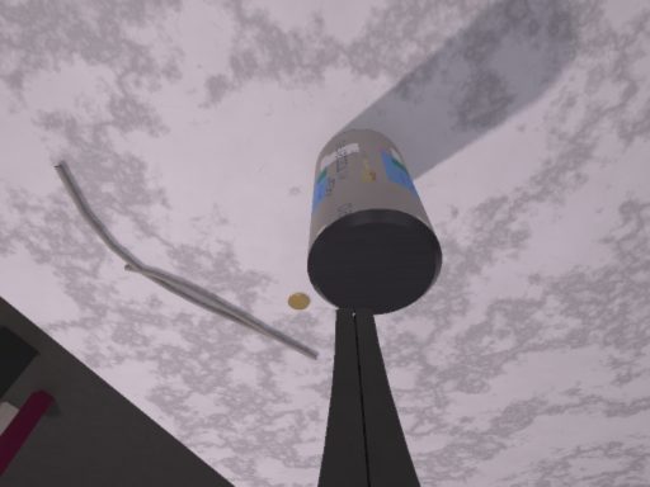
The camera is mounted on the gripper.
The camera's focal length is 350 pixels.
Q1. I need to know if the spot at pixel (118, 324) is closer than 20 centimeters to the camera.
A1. No.

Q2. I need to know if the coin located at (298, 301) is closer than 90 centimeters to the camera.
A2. Yes.

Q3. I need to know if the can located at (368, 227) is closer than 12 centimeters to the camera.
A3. No.

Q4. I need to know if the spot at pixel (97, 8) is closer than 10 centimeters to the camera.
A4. No.

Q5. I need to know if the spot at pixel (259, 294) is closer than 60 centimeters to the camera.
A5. Yes.

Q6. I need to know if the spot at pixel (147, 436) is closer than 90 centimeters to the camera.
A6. No.

